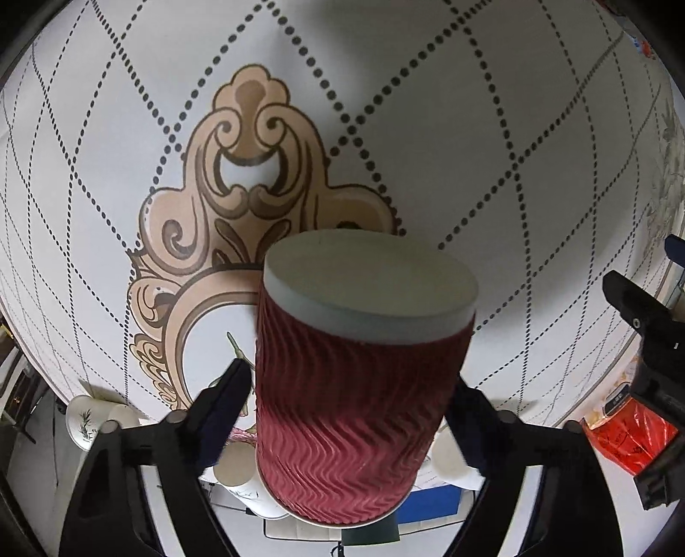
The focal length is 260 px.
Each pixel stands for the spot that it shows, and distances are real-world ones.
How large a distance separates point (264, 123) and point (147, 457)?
121mm

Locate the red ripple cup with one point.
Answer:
(355,385)

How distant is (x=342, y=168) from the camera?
0.088 meters

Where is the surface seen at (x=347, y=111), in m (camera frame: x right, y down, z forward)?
(0.002, -0.062, 0.076)

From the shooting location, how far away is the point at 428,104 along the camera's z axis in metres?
0.073

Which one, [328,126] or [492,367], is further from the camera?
[492,367]

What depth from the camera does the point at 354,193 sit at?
9.4 cm

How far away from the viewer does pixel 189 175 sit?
8.5 cm

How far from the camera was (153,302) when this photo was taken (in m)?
0.123

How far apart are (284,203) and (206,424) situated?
0.086 meters

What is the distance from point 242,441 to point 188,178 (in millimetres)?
231

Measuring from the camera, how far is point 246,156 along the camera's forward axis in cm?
8.4

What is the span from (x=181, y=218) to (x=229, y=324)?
61 millimetres

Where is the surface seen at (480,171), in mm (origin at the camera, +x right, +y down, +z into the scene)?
(56, -48, 88)

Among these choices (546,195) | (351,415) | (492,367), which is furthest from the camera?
(492,367)

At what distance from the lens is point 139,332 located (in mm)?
137

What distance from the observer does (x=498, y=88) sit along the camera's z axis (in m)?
0.065
